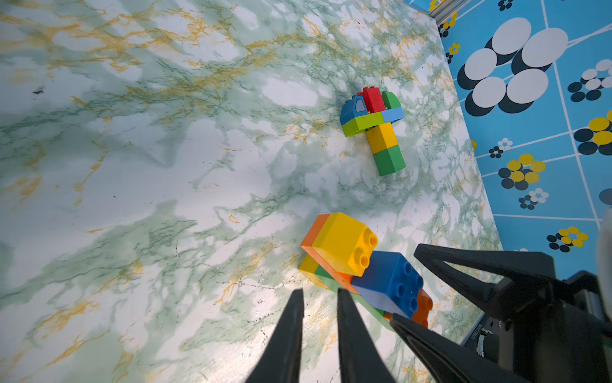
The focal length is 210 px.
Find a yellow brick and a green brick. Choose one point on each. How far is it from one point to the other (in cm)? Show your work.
Yellow brick: at (345, 244), depth ≈ 15.8 cm
Green brick: at (389, 158), depth ≈ 34.4 cm
Difference across the image ≈ 12.3 cm
Depth difference = 34.4 − 15.8 = 18.6 cm
Distance = √(difference across the image² + depth difference²) = √(12.3² + 18.6²) = 22.3 cm
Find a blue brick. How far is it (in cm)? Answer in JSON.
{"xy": [389, 285], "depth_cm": 15.3}
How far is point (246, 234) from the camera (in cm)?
23.4
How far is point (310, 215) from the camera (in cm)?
28.1
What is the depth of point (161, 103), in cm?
21.4
